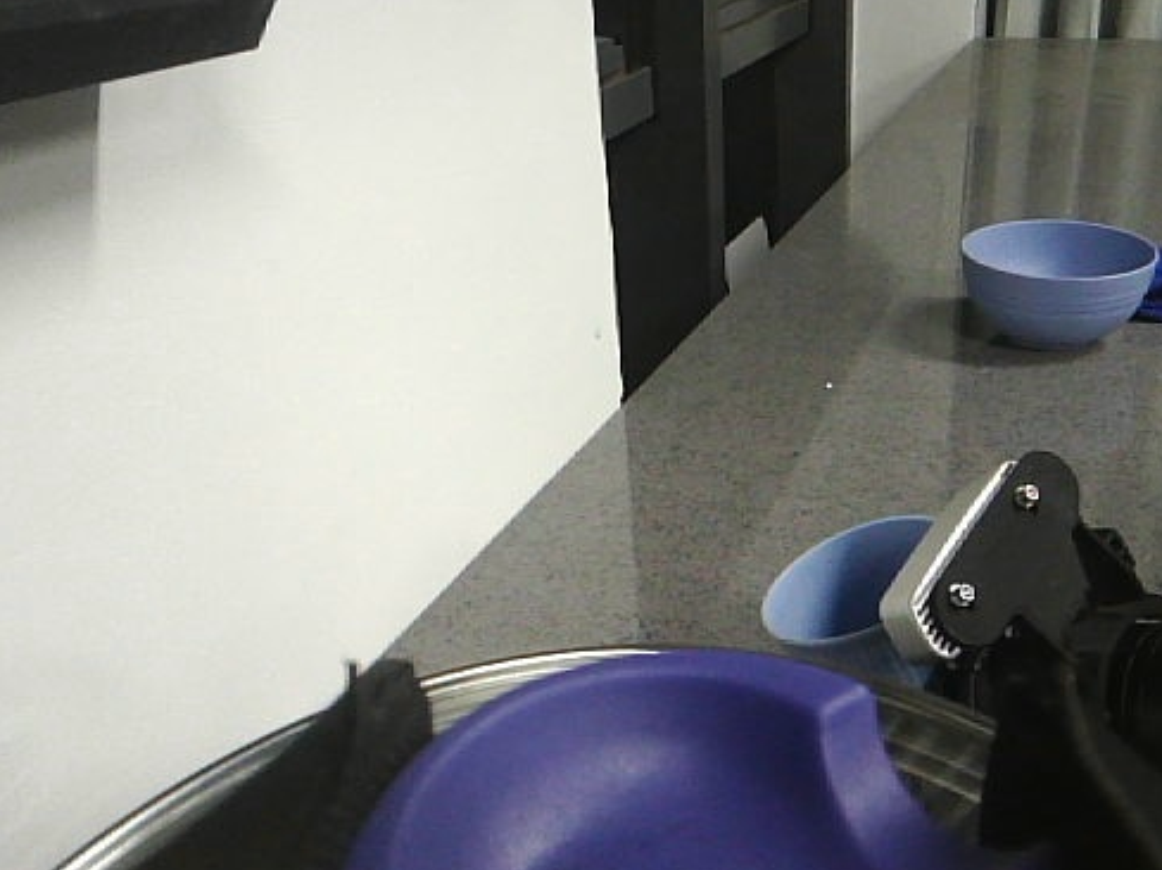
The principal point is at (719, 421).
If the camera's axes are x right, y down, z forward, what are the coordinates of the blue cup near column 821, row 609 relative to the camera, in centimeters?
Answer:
(4.2, 7.8, 48.2)
